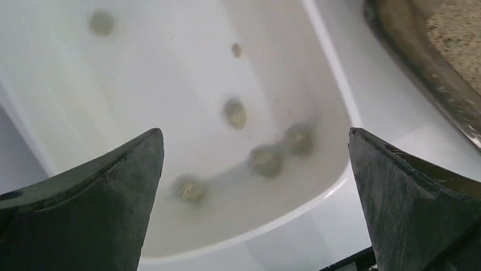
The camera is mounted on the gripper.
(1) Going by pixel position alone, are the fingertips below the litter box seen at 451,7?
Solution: Yep.
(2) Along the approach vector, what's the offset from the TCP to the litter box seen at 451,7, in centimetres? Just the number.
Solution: 21.0
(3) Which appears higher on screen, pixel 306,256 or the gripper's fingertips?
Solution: The gripper's fingertips.
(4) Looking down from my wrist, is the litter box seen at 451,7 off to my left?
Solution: Nope.
